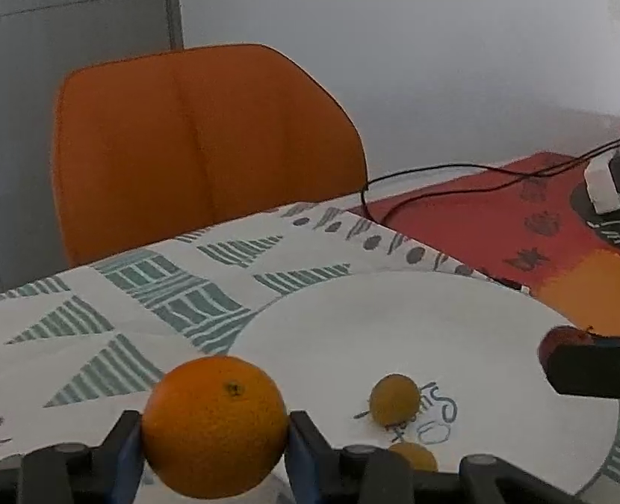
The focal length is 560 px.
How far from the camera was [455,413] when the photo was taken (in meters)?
0.285

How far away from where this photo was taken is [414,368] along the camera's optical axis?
1.042 feet

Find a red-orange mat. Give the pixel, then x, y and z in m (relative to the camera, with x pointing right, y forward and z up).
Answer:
(597, 271), at (0.261, 0.457, -0.012)

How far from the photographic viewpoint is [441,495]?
0.095 meters

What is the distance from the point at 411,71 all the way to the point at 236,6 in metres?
0.615

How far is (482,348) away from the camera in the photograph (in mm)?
321

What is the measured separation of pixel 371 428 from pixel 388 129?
3.074 ft

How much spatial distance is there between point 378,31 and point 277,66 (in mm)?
345

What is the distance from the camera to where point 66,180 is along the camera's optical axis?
60.7 cm

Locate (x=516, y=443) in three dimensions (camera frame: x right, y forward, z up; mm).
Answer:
(107, 257, -93)

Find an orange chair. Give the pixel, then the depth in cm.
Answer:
[201, 143], 78.7 cm

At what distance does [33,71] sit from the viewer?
1396 mm

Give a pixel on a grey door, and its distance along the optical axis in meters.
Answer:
[45,16], 1.367 meters

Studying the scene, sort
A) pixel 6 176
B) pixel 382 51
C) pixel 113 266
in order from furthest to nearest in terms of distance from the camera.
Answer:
pixel 6 176
pixel 382 51
pixel 113 266

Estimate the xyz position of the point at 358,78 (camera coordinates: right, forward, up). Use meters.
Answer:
(0.112, 1.158, 0.369)

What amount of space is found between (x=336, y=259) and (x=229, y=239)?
0.342 ft

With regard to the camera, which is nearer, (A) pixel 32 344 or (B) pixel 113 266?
(A) pixel 32 344

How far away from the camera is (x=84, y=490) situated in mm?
89

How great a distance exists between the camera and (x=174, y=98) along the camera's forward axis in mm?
760

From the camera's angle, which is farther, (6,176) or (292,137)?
(6,176)

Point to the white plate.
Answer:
(485, 331)
